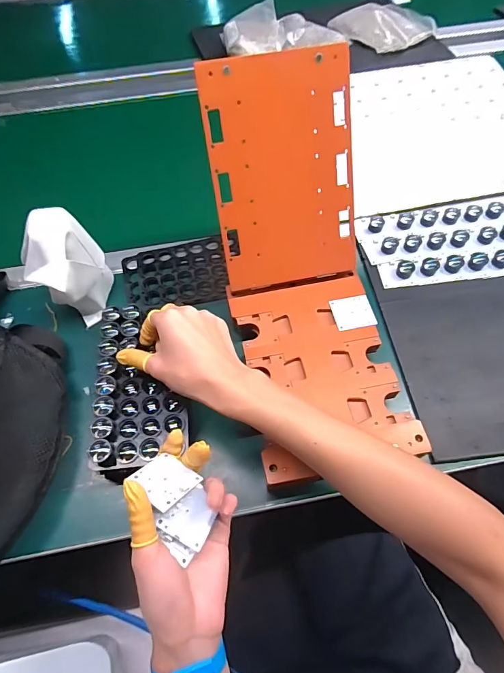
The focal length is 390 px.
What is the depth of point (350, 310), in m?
0.465
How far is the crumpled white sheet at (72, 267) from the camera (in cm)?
47.5
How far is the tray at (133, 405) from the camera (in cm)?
42.3
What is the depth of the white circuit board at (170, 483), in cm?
31.9
